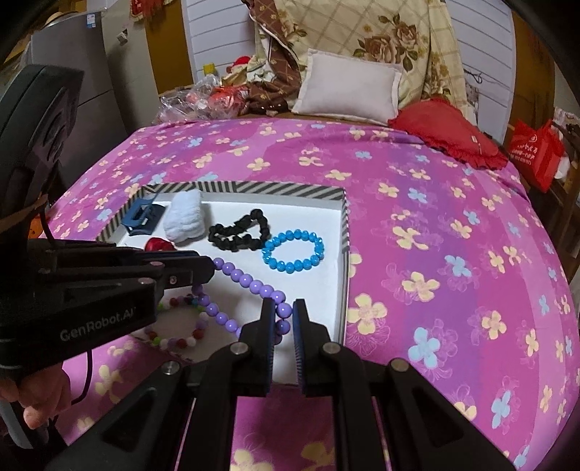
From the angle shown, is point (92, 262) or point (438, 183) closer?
point (92, 262)

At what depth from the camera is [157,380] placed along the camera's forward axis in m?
0.056

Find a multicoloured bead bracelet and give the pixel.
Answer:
(174, 326)

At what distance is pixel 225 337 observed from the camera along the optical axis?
183 millimetres

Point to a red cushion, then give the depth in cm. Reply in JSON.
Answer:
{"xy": [450, 133], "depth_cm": 42.7}

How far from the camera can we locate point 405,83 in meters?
0.622

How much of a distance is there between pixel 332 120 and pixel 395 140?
13.17 inches

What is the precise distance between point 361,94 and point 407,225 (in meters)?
0.675

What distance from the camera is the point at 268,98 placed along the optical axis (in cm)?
72.5

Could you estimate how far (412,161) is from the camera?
391 mm

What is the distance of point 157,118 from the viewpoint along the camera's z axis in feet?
2.687

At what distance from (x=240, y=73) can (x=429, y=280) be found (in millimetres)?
1089

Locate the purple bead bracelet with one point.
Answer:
(246, 280)

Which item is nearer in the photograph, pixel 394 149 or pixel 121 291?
pixel 121 291

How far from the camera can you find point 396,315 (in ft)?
0.602

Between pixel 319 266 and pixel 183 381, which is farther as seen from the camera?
pixel 319 266

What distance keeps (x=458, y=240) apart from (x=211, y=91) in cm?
106.9

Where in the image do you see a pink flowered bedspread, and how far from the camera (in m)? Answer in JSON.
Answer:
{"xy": [435, 217], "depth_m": 0.270}

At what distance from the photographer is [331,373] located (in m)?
0.069

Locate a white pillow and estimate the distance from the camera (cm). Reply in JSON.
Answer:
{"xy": [347, 88], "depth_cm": 65.2}

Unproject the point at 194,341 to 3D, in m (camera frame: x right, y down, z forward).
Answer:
(-0.075, 0.083, 0.174)

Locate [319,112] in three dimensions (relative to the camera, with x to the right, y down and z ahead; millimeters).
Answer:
(150, -513, 717)
